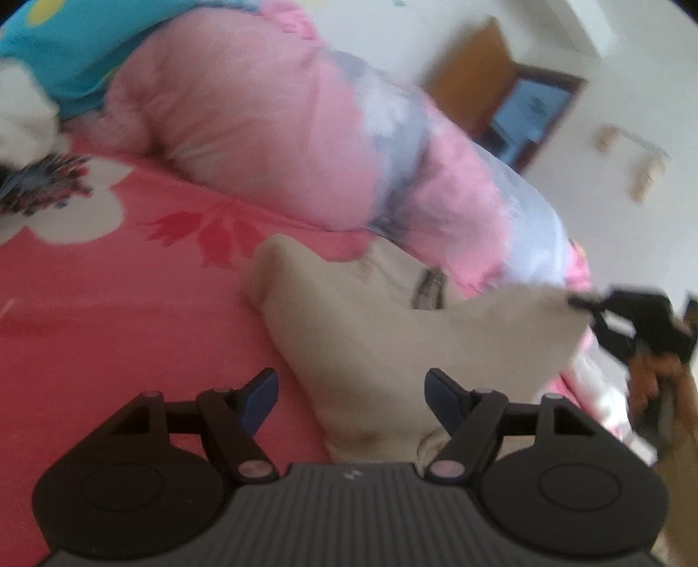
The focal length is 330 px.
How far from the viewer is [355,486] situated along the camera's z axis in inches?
2.20

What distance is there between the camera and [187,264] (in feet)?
0.79

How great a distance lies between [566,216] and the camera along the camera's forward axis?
160.9cm

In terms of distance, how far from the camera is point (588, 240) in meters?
1.46

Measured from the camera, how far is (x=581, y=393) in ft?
1.91

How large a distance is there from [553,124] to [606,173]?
623 millimetres

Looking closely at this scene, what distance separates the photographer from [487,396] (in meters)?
0.10

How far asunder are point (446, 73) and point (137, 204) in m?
2.44

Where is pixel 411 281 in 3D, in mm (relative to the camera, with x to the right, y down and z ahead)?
(76, -19, 412)

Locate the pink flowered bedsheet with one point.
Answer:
[108, 305]

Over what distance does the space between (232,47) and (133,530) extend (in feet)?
1.35

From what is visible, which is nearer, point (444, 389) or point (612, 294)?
point (444, 389)

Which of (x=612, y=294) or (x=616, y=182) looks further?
(x=616, y=182)

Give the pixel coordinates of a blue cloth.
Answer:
(56, 57)

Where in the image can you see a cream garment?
(371, 332)

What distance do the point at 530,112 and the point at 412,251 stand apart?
7.981 feet

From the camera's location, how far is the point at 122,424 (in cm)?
7.0

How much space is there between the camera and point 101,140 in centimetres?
26.3

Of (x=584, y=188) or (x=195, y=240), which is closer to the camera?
(x=195, y=240)

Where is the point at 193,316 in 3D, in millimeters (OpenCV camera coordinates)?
(-107, 13, 203)
